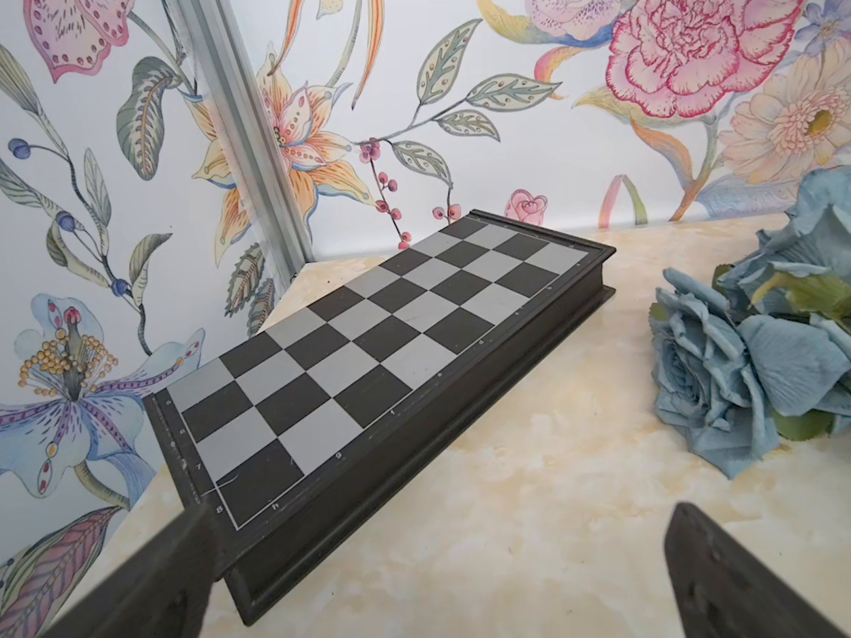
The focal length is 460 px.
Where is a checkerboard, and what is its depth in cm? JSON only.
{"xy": [292, 408], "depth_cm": 27.1}
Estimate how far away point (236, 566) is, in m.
0.204
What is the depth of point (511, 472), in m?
0.254
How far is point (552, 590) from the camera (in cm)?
20.1
